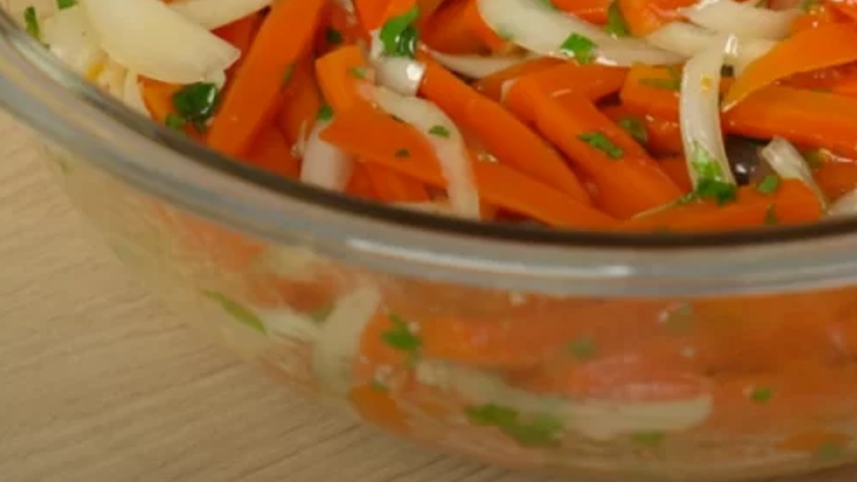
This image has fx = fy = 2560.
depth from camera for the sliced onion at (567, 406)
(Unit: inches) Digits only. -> 14.0
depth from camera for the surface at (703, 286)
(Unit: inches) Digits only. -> 12.9
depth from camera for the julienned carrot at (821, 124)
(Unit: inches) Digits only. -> 15.9
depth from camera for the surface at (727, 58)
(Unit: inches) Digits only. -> 16.6
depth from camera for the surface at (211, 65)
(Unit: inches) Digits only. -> 16.4
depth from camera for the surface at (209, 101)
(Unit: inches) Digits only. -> 16.6
